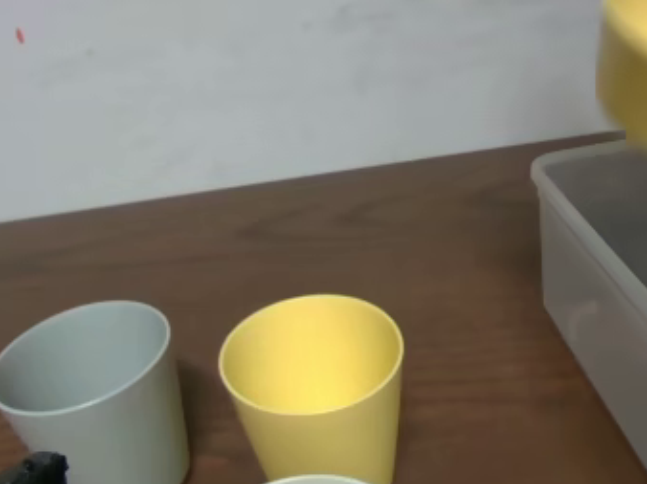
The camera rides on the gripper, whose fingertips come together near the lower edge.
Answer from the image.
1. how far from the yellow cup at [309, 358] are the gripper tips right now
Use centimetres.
20.6
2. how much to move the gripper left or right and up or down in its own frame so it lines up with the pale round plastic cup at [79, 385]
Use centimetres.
left by 13.5 and down by 11.7
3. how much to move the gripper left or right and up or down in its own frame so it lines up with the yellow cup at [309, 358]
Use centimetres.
left by 2.2 and down by 10.2
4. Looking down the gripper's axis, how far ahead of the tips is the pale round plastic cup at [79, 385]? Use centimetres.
17.6
